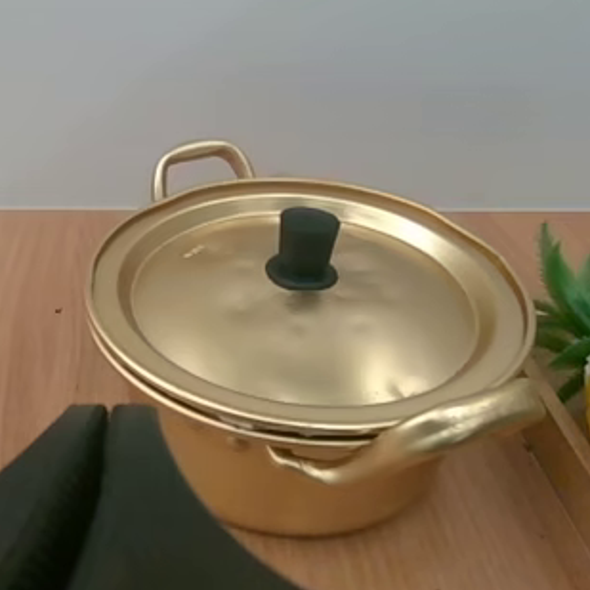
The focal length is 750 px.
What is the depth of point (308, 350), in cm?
25.3
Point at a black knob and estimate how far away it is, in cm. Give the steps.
Pixel: (302, 249)
Edges: (300, 291), (306, 207)
Size in pixels = sqrt((306 - 300)^2 + (291 - 207)^2) = 84 px
Physical size: about 3.1 cm
Depth = focal length * physical size / size in pixels = 750 * 3.1 / 84 = 27.7 cm
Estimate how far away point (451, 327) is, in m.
0.271
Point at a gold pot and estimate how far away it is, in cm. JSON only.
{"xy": [314, 371], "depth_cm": 24.6}
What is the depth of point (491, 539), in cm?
27.6
